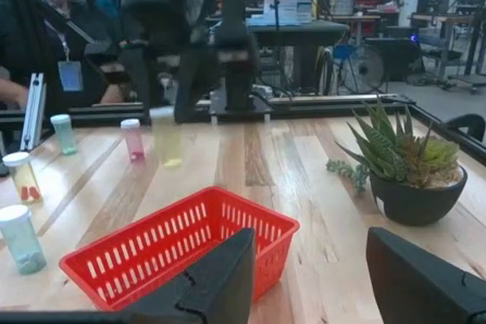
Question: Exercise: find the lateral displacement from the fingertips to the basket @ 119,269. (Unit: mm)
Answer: I'd say 142 millimeters left.

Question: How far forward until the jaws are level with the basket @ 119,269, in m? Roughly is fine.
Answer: Looks like 0.15 meters.

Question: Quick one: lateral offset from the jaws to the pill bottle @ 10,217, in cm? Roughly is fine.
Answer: 24 centimeters left or so.

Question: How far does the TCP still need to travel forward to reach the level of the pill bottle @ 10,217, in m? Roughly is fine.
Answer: Close to 0.18 meters.

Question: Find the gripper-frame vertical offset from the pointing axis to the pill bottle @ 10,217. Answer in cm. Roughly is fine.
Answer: Move 8 centimeters down.

